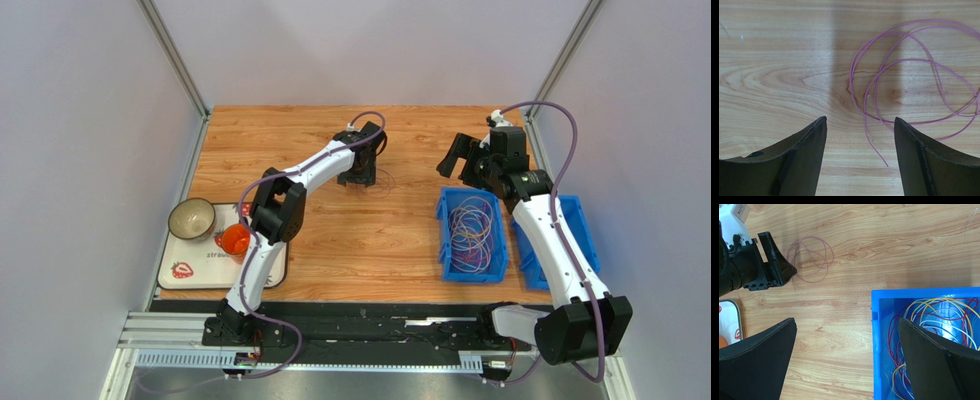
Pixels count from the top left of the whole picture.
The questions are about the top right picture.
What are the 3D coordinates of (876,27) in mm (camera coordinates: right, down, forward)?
(21, -54, 134)

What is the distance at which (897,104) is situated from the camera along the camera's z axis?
0.521 feet

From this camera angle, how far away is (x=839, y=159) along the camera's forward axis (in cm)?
19.4

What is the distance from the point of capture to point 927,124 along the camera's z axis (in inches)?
6.49

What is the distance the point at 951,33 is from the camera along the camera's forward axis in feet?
0.424

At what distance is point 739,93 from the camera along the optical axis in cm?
17.2

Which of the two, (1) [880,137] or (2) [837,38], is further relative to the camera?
(1) [880,137]

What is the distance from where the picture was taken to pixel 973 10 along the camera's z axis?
121mm

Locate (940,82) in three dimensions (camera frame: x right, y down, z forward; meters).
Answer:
(0.078, -0.013, 0.146)

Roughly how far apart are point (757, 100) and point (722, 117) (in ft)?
0.151

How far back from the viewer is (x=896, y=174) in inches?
7.73

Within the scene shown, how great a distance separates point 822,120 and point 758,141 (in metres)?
0.102

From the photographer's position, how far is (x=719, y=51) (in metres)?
0.156

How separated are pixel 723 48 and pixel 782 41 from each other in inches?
2.05

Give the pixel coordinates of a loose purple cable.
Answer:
[865,112]

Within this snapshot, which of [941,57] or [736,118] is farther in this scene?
[736,118]

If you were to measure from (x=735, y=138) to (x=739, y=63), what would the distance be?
3.43 inches
